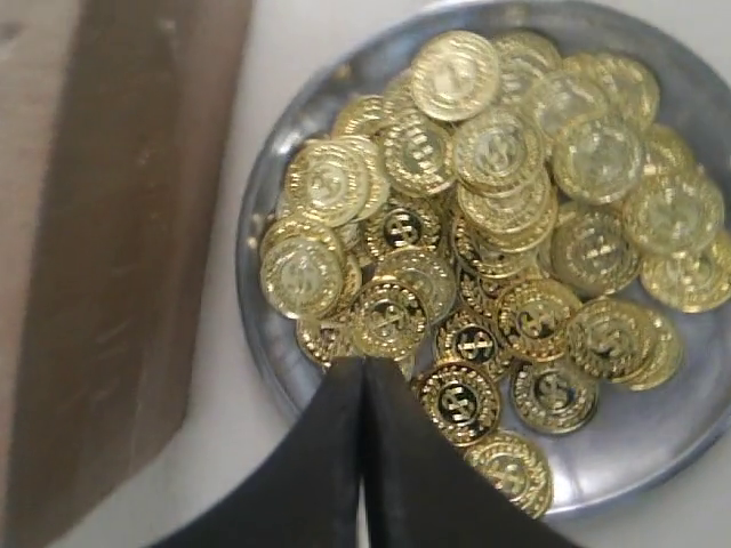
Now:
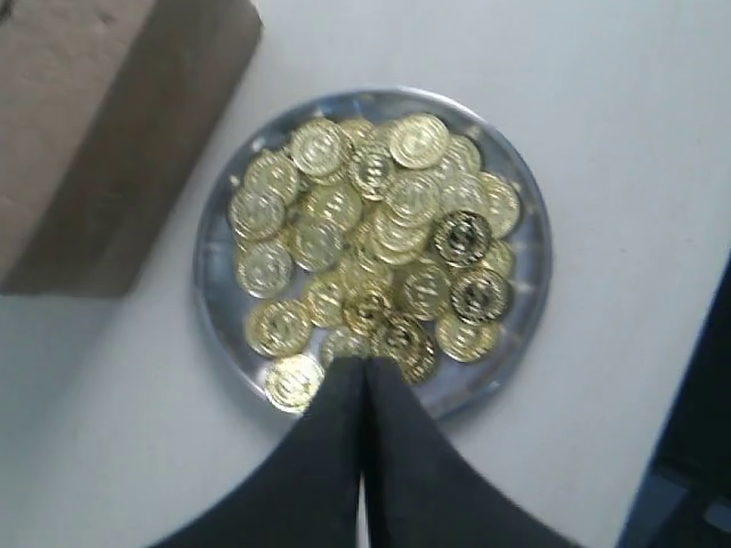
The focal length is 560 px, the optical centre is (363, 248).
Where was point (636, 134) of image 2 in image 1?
out of view
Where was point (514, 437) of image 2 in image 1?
out of view
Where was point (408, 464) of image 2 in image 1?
on the gripper
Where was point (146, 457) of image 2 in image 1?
out of view
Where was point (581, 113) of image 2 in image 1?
out of view
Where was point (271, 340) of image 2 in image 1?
hidden
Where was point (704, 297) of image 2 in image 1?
out of view
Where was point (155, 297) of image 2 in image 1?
[212, 411]
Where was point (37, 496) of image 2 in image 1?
out of view
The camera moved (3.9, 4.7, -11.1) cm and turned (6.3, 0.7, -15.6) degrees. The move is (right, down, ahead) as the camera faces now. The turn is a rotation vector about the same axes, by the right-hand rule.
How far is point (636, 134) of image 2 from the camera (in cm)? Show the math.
Match in image 1: out of view, so can't triangulate
Estimated depth ≈ 32.2 cm
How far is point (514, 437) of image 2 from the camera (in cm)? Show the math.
Match in image 1: out of view, so can't triangulate
Estimated depth ≈ 31.8 cm
